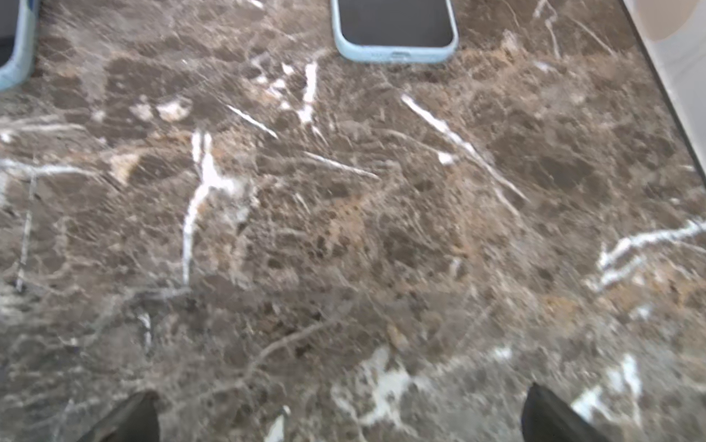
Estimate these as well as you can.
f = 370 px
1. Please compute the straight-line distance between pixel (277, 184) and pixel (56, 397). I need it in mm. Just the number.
115
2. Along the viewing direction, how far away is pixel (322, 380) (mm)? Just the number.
156
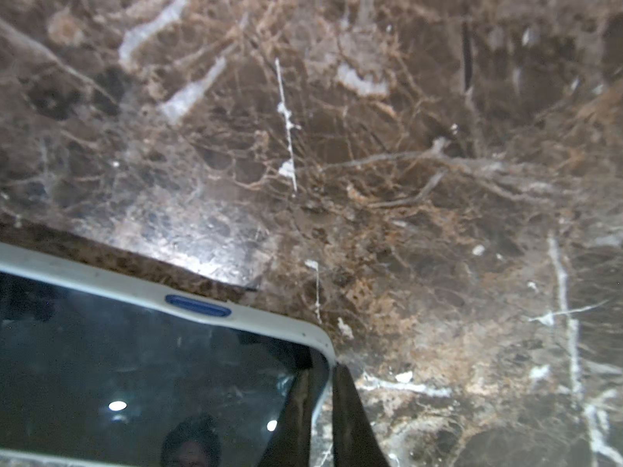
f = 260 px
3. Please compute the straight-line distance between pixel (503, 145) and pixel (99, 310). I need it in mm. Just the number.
138
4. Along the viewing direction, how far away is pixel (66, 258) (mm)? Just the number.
90
